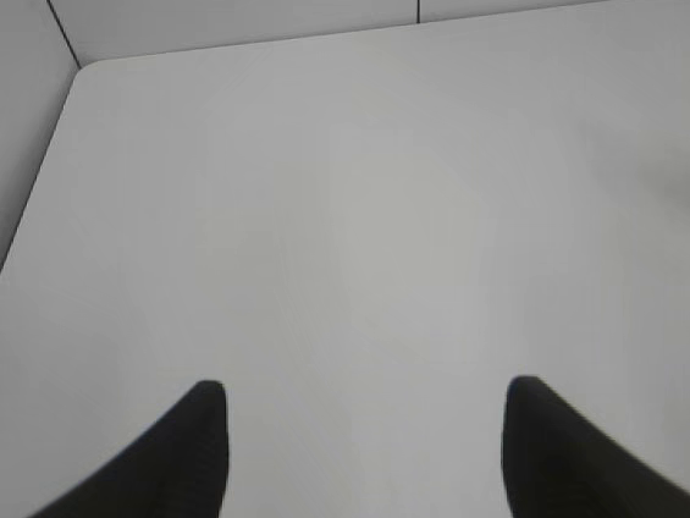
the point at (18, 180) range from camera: 57cm
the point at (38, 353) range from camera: 44cm
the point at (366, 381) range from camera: 40cm
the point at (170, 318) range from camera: 45cm
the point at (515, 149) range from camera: 53cm
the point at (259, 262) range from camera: 48cm
